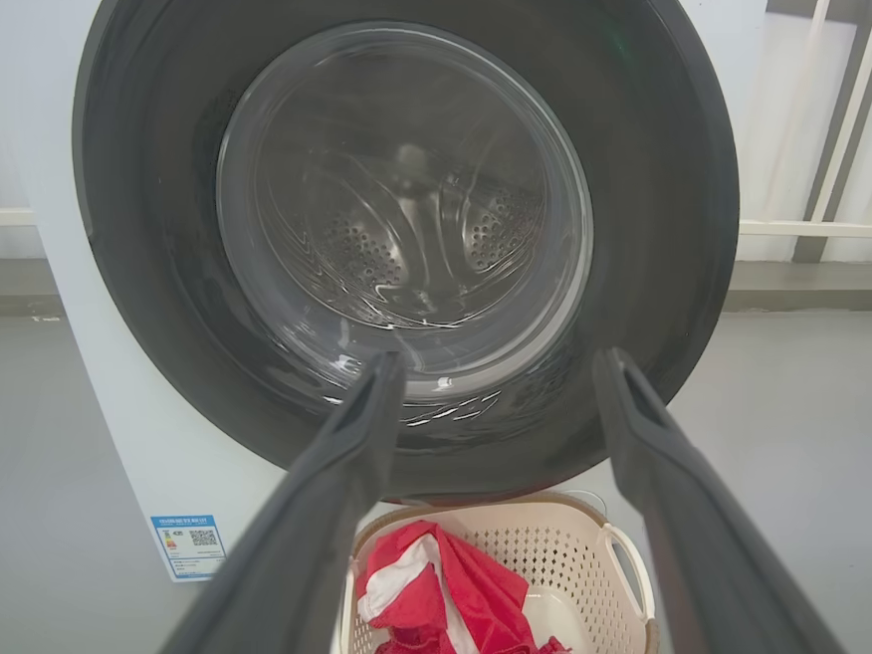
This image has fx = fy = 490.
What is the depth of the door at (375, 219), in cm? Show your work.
Physical span: about 46.8 cm
Opposite edges: (83, 219), (738, 219)
Apparent span = 738 - 83 = 655 px
Depth = focal length * physical span / apparent span = 490 * 46.8 / 655 = 35.0 cm
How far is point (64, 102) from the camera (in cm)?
34.0
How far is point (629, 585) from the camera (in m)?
0.529
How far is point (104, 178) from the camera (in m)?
0.336
